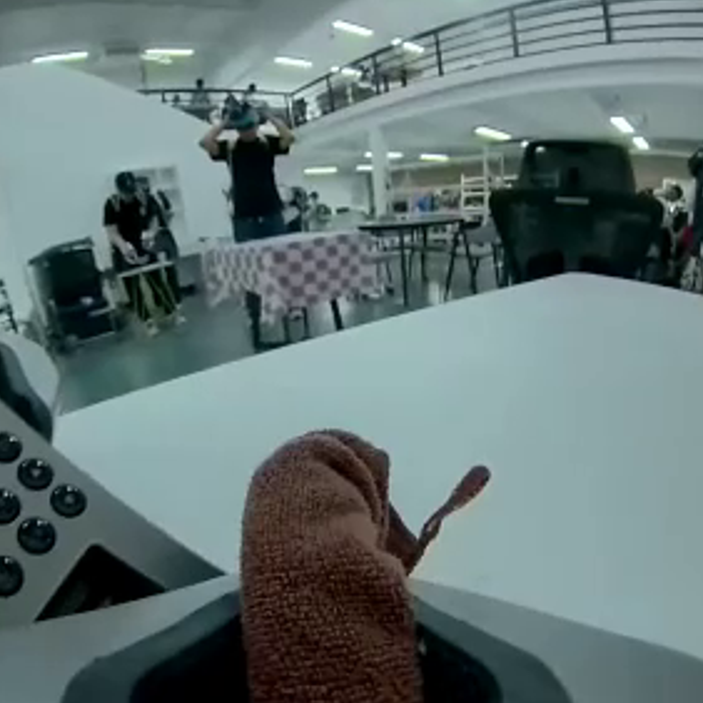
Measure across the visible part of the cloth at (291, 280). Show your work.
Actual span: about 34.7 cm
Opposite edges: (285, 238), (296, 307)
Span in the image = sqrt((296 - 285)^2 + (307 - 238)^2) = 70 px
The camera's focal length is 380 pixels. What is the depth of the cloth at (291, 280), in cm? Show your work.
Depth = focal length * actual span / span in the image = 380 * 34.7 / 70 = 188.4 cm
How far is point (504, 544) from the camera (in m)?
0.16
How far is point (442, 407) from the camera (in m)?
0.28
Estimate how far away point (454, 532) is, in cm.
17.2
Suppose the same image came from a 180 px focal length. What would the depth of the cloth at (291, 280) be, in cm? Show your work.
Depth = focal length * actual span / span in the image = 180 * 34.7 / 70 = 89.2 cm
